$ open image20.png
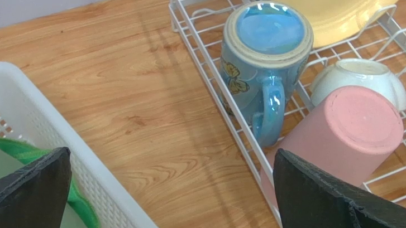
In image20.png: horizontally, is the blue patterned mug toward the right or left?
right
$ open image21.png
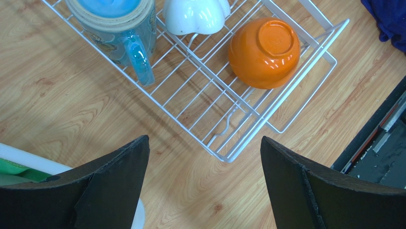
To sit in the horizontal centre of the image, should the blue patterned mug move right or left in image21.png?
right
